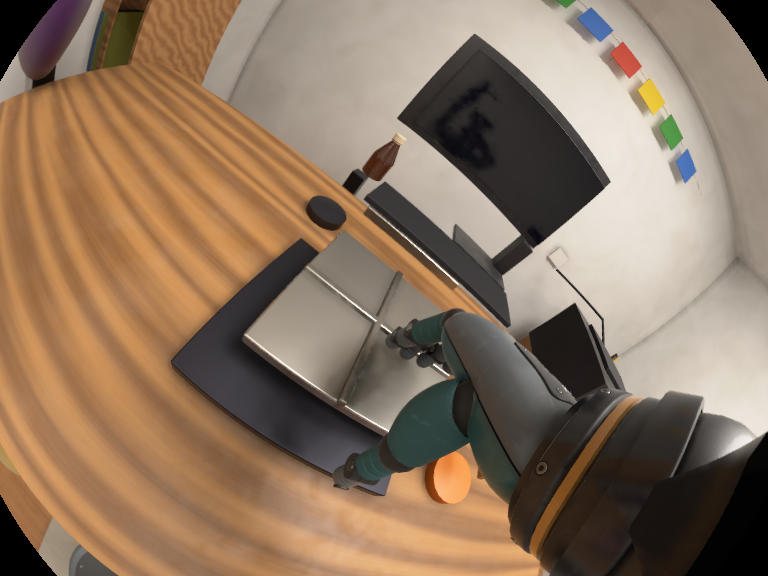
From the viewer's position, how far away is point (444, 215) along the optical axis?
159.4 cm

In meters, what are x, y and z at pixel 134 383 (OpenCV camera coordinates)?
(-0.199, 0.076, 0.132)

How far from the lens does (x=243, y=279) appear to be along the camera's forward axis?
0.26 metres

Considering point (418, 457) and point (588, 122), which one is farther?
point (588, 122)

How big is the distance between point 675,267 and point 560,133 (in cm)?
195.2

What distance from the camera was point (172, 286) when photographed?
19.7cm

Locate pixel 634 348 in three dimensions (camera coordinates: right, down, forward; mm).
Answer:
(2324, 561, 1601)

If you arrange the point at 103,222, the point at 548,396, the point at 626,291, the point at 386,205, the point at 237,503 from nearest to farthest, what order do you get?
the point at 548,396, the point at 237,503, the point at 103,222, the point at 386,205, the point at 626,291

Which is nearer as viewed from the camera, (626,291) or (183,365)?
(183,365)

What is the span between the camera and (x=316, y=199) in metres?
0.40

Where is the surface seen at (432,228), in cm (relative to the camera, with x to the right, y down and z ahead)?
(11.8, -14.5, 62.2)

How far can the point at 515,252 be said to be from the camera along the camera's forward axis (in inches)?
28.68

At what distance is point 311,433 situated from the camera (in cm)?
19.3

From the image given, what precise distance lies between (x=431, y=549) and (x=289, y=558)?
0.519 feet

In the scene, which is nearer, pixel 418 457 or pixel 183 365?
pixel 418 457

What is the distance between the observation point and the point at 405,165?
1479 millimetres

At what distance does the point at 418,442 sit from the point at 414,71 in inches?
65.23

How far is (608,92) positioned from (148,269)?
1.99 metres

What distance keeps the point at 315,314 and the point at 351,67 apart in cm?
166.8

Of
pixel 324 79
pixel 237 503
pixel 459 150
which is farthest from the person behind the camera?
pixel 324 79

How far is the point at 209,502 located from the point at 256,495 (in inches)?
1.58

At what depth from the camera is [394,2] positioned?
2.836ft

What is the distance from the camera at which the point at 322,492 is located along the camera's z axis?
0.18m
